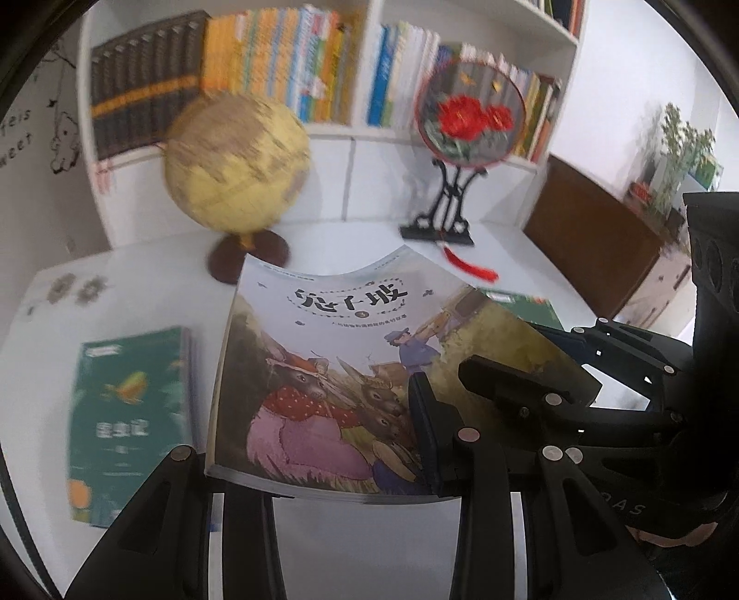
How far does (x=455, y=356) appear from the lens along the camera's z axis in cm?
14.8

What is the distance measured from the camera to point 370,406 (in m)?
0.115

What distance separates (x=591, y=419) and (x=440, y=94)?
0.470 m

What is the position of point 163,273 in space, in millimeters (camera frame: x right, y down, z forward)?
(-335, -56, 380)

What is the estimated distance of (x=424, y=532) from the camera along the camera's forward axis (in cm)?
20.2

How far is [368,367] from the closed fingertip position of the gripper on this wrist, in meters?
0.008

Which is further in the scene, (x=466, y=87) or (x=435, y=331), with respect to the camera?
(x=466, y=87)

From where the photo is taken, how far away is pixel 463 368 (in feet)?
0.443

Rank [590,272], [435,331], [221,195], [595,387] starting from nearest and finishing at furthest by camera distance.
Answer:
[595,387]
[435,331]
[221,195]
[590,272]

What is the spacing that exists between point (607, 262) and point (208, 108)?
0.755 m

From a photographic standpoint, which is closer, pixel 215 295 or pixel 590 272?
pixel 215 295

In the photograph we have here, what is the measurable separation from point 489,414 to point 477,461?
6.5 cm

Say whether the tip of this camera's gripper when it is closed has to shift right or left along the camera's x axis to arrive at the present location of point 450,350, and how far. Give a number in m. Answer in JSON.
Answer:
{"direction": "right", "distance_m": 0.047}

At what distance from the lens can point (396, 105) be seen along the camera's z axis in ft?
1.443

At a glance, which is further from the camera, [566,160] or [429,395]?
[566,160]

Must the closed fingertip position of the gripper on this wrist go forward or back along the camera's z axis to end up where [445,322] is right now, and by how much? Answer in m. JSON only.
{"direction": "forward", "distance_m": 0.038}

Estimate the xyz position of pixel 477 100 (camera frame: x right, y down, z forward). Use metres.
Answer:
(0.184, -0.343, 0.352)

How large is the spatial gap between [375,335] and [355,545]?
20.1 centimetres

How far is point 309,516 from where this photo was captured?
0.203 m

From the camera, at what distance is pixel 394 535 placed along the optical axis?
0.652 feet

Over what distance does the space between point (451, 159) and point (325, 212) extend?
10.18 inches

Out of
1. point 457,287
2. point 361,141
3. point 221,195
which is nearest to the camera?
point 457,287

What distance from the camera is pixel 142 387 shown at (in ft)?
0.717

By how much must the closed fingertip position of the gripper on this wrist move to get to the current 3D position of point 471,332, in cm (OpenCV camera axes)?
(6.1, -2.0, 2.5)

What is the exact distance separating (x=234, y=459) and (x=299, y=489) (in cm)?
2.1

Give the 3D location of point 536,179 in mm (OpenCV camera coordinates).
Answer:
(444, -334, 589)

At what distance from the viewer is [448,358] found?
149 mm
